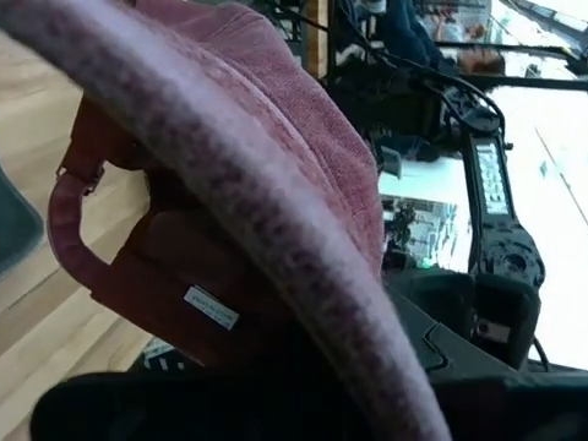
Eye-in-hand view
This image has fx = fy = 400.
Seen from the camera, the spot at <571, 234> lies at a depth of 311.4 cm.
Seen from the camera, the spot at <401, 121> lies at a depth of 49.1 cm.
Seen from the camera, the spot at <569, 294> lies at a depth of 294.0 cm.
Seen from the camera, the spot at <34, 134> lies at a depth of 43.4 cm.
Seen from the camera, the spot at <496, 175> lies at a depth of 39.6 cm.
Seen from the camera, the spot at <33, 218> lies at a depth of 38.7 cm.
